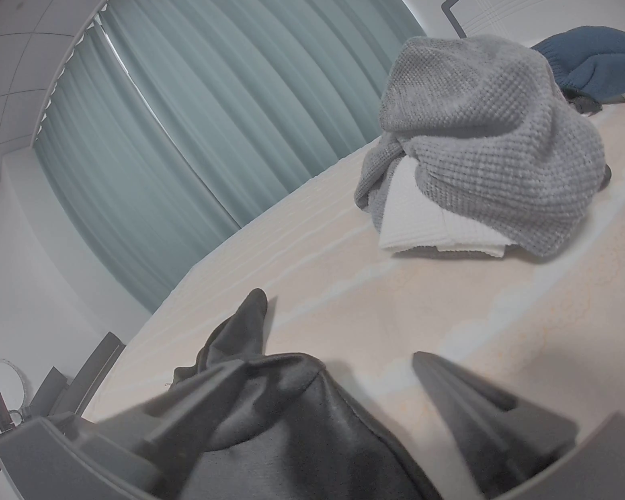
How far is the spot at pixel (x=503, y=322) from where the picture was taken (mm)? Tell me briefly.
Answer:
62 millimeters.
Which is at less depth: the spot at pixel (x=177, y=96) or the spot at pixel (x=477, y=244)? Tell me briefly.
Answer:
The spot at pixel (x=477, y=244), by the look of it.
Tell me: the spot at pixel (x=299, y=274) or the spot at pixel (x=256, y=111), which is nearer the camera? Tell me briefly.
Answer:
the spot at pixel (x=299, y=274)
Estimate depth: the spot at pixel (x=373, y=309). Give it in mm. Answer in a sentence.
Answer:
The spot at pixel (x=373, y=309) sits about 115 millimeters away.
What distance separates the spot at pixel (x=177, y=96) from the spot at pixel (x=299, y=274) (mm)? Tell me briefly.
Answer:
Straight line: 1570 millimeters.
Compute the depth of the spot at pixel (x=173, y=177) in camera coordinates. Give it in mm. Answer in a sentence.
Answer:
The depth is 1284 millimeters.
